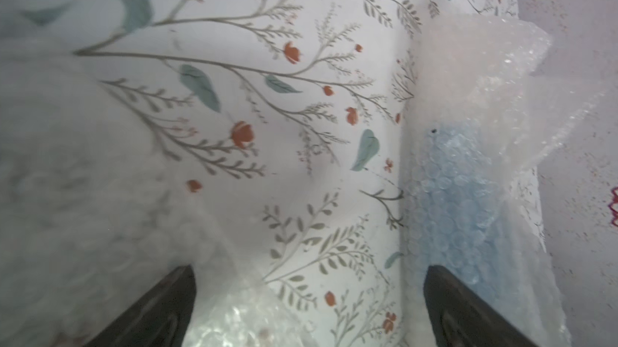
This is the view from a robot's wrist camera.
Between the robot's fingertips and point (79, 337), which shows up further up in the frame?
the robot's fingertips
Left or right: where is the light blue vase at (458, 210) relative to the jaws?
right
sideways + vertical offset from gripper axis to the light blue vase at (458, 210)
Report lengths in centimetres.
right 9.2, then down 2.5
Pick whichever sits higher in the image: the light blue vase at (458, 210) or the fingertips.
the light blue vase at (458, 210)
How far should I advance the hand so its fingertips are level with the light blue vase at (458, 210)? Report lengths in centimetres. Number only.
6.2
